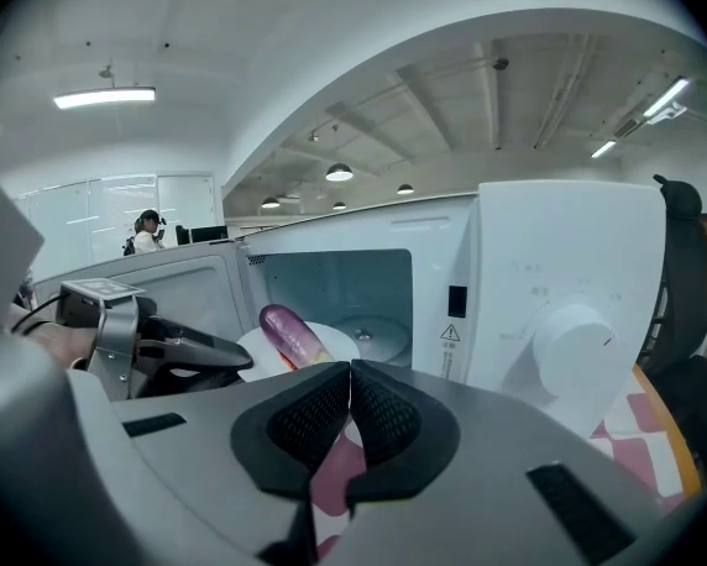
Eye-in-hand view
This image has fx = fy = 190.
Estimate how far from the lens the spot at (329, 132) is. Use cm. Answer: Roughly 334.0 cm.
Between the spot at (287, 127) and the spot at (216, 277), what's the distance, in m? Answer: approx 1.980 m
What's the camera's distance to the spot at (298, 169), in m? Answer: Roughly 4.935 m.
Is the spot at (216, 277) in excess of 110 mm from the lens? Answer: yes
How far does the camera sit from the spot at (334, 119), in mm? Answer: The camera is 2856 mm from the spot at (334, 119).
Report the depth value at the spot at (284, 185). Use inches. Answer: Close to 217.9 in.
